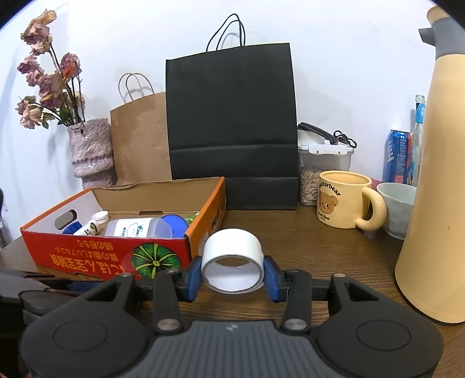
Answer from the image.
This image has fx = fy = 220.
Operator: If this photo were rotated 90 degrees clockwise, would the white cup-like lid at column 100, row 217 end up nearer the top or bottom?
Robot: top
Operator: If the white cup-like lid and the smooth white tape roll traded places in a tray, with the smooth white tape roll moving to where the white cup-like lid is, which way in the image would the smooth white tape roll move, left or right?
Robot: left
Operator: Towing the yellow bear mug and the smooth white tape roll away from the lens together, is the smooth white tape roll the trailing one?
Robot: yes
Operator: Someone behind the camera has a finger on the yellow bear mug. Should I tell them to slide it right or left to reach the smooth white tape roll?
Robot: left
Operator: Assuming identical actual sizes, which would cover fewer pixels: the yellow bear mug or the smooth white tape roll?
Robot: the yellow bear mug
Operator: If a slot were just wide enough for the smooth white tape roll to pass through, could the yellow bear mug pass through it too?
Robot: no
